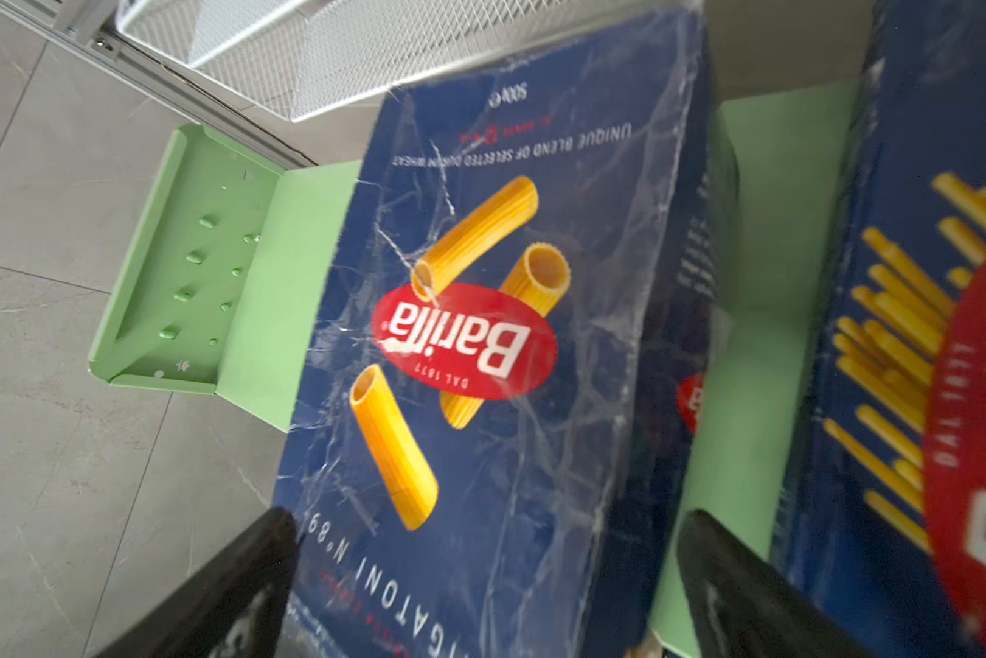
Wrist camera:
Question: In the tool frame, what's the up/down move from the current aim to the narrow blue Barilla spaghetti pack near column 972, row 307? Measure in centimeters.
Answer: 4.5 cm up

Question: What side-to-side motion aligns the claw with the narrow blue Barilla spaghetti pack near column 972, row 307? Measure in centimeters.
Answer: 10.5 cm right

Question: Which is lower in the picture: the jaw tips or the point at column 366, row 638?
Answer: the point at column 366, row 638

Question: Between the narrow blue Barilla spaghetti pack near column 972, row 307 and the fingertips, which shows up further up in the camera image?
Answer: the narrow blue Barilla spaghetti pack near column 972, row 307

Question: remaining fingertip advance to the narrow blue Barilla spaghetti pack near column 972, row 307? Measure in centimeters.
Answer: 1.8 cm

